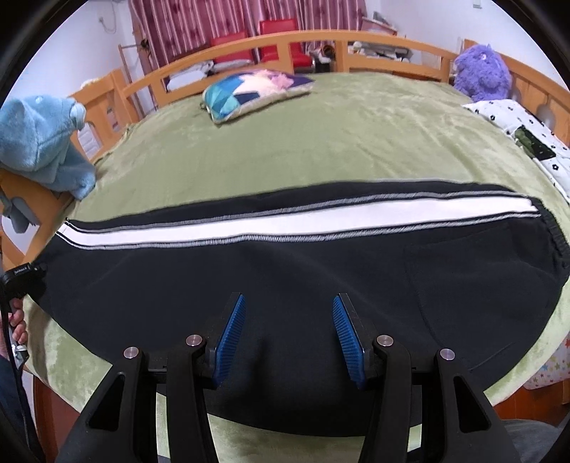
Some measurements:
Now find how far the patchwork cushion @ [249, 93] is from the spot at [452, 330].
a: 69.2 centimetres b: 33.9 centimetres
a
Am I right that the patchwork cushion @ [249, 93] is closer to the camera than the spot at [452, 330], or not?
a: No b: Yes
a
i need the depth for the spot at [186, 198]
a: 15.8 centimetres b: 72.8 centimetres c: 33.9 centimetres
c
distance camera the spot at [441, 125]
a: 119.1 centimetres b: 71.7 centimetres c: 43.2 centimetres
c
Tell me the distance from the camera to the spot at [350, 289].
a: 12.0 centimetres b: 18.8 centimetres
b
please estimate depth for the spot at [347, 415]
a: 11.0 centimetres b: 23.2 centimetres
a
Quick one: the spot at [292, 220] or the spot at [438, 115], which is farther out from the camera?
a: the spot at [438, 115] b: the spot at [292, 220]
a
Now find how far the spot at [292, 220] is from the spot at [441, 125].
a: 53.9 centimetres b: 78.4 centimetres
a
